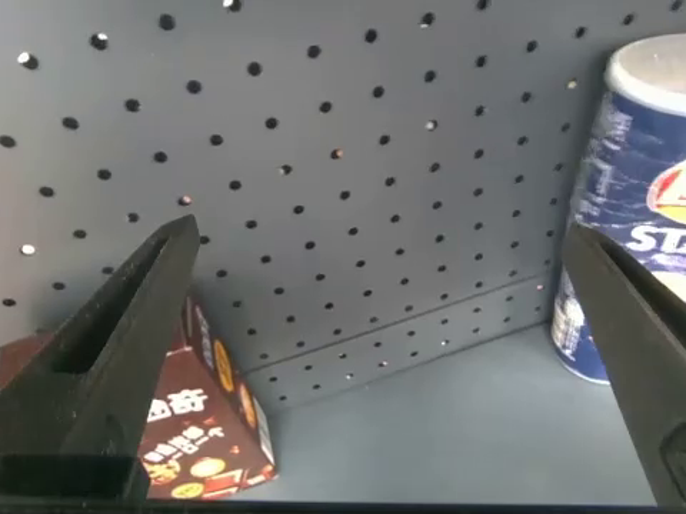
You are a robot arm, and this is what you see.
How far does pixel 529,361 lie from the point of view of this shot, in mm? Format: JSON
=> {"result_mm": 337}
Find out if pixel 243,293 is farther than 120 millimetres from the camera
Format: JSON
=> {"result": true}
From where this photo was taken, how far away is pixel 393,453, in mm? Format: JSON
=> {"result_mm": 305}
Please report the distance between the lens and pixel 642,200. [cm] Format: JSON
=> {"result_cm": 22.0}
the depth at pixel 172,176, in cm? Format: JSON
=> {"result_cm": 20.7}
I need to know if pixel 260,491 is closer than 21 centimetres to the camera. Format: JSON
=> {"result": false}
